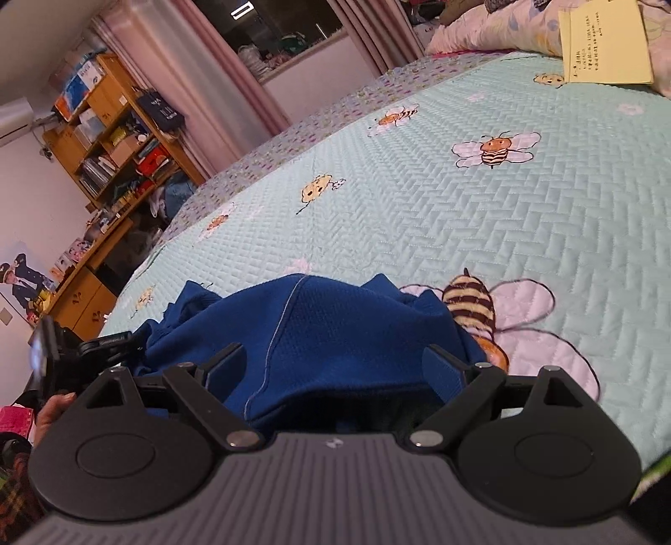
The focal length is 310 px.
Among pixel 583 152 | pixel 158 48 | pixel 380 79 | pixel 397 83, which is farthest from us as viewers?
pixel 158 48

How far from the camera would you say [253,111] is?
2161mm

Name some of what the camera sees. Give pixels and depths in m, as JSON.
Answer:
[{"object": "garment", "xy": [335, 323], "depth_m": 0.222}, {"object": "quilt", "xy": [461, 218], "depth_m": 0.316}]

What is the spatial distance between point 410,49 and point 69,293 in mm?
2764

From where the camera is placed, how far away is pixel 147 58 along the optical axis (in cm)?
173.4

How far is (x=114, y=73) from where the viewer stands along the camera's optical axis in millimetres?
1562

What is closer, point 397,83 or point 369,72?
point 397,83

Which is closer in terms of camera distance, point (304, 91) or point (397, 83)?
point (397, 83)

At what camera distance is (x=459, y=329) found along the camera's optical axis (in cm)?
21.1

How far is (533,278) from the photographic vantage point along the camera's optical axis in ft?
0.714

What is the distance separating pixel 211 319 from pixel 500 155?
406 millimetres

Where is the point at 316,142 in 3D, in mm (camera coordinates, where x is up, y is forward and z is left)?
(426, 960, 66)

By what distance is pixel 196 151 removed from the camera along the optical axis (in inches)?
87.40

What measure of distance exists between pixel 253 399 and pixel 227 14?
341.7cm

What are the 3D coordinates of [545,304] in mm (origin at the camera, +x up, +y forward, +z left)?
(-24, 197, -158)

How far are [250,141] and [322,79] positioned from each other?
0.761 m

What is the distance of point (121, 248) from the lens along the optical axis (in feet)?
6.611

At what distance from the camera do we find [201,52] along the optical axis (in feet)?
5.946
